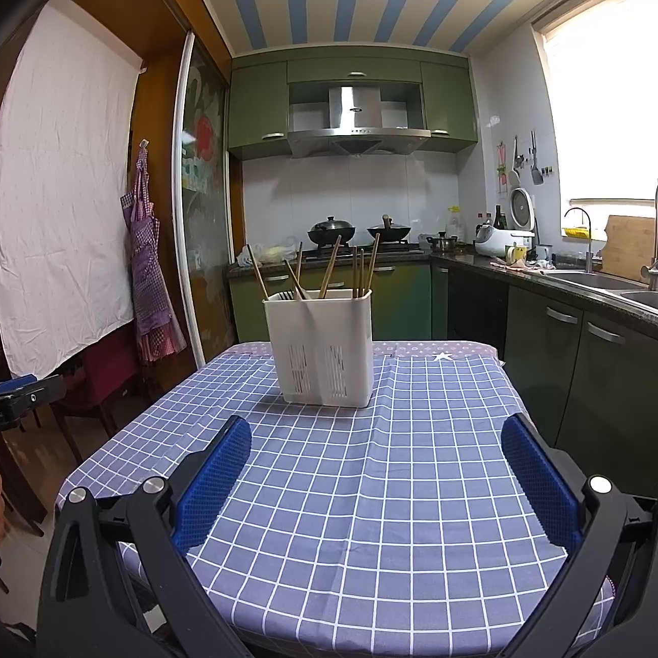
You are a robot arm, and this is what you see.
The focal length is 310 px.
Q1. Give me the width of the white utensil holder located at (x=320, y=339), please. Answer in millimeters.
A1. Looks like 141 millimeters.

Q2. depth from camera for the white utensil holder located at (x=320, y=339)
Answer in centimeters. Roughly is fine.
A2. Approximately 40 centimeters.

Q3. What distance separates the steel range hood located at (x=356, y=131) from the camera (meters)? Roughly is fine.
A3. It's roughly 1.67 meters from the lens.

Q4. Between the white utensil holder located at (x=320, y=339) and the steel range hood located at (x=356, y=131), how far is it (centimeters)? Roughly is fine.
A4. I'd say 181 centimeters.

